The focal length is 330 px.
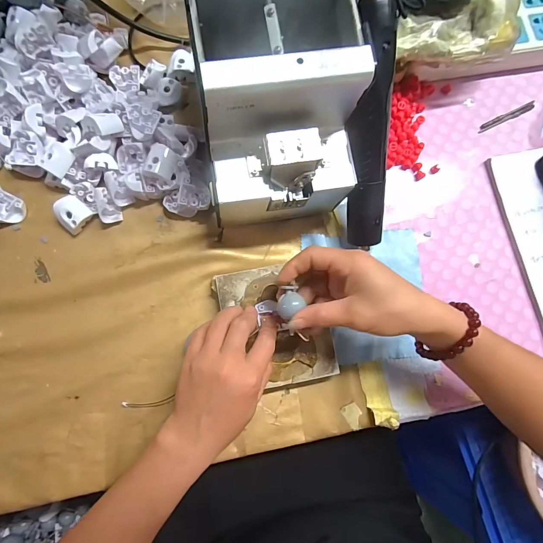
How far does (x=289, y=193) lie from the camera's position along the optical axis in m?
0.299

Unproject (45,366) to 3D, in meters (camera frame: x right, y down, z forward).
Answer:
(-0.227, 0.095, 0.313)

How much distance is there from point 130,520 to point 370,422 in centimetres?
23.5

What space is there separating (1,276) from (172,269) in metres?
0.175

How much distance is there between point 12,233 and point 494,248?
20.82 inches

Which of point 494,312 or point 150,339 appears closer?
point 150,339

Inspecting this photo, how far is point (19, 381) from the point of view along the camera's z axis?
0.308m

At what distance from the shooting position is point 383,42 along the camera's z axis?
27.6 cm

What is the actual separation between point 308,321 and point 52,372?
25.9cm

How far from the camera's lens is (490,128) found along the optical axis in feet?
1.426

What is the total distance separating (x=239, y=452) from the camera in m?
0.327

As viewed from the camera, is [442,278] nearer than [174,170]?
No

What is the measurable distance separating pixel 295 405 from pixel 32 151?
0.371m

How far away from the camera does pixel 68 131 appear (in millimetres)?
328

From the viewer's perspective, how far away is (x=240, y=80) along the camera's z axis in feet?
0.754

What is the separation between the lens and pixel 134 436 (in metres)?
0.317

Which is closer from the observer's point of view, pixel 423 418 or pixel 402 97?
pixel 423 418

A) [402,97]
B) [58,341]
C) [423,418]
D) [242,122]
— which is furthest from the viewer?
[402,97]

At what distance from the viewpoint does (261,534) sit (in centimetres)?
35.0

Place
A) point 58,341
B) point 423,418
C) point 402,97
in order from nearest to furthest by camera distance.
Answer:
point 58,341 < point 423,418 < point 402,97

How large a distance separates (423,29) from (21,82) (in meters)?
0.413

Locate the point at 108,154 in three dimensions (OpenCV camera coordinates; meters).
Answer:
(-0.167, -0.118, 0.328)

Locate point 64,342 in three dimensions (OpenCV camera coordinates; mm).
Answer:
(-210, 72, 319)
